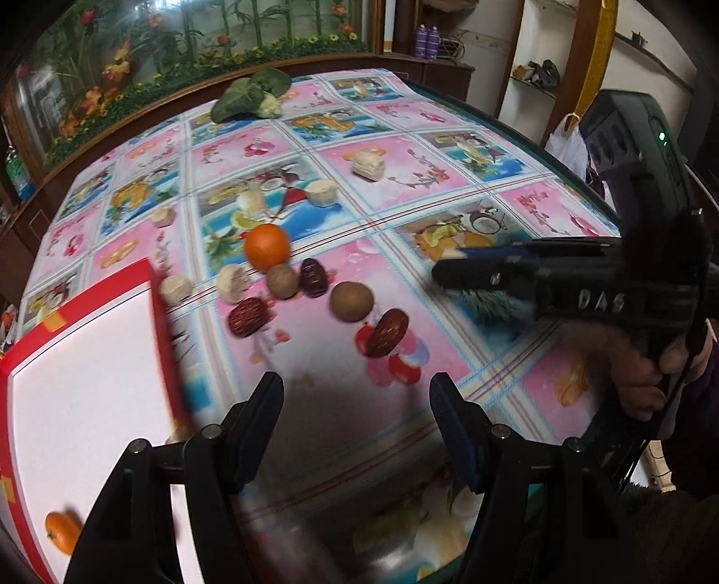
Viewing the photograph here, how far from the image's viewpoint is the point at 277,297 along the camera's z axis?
17.1 centimetres

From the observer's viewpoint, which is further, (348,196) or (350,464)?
(348,196)

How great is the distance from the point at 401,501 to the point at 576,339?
0.167 meters

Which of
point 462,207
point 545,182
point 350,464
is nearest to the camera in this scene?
point 350,464

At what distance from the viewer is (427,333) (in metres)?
0.167

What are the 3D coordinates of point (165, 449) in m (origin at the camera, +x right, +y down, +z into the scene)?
(-0.061, 0.047, 0.064)

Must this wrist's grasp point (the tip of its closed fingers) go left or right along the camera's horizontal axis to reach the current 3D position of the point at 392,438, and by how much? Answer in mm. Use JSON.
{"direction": "right", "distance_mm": 19}

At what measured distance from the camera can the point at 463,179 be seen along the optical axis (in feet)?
0.870

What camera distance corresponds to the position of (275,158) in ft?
0.913

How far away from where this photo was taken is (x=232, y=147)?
304 millimetres

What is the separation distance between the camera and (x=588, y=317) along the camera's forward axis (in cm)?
7.5

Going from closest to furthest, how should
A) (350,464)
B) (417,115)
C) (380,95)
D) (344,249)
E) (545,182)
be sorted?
(350,464) → (344,249) → (545,182) → (417,115) → (380,95)

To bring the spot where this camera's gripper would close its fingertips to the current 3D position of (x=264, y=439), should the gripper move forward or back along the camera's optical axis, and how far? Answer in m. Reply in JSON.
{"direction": "back", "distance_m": 0.045}

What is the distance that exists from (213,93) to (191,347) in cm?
124.0

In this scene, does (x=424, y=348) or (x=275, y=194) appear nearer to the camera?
(x=424, y=348)

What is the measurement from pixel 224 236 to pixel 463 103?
0.528 m

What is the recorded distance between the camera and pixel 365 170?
242 millimetres

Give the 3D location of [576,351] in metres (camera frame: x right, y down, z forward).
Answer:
(0.162, 0.035, 0.154)

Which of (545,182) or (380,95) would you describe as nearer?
(545,182)

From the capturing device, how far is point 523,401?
0.139 m

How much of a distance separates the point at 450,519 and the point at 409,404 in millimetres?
71

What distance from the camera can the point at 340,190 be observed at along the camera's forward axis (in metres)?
0.244

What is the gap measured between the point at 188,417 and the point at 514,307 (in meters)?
0.225

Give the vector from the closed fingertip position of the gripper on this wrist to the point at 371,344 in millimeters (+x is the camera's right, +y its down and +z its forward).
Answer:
(9, -12, 25)

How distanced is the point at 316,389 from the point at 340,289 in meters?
0.059

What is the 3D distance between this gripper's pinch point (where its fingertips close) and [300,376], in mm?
38

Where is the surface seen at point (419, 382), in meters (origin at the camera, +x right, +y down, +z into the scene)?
(0.036, 0.045, 0.150)
